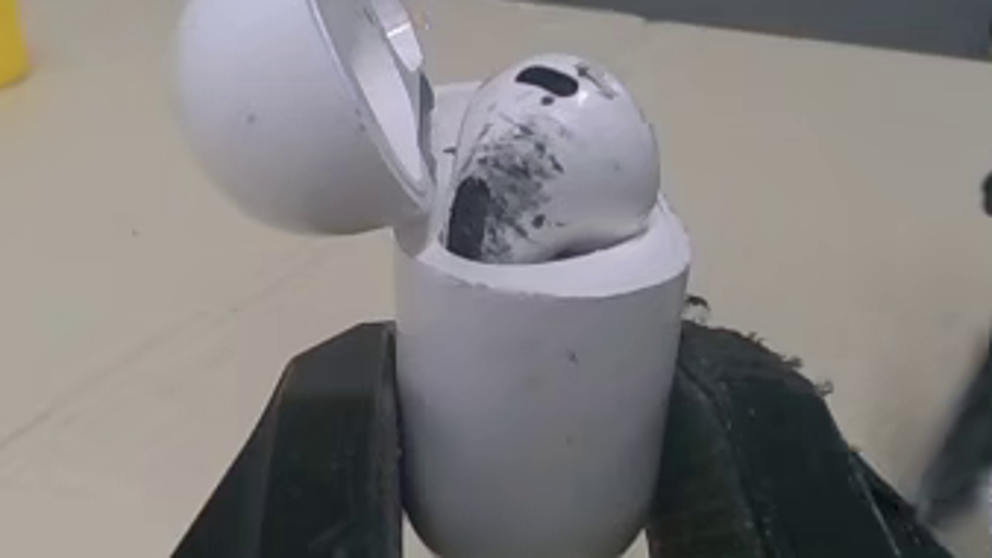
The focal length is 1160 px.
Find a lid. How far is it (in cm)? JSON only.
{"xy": [303, 95], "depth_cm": 6.8}
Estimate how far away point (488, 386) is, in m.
0.075
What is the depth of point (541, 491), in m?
0.078
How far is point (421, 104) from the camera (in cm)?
7.6
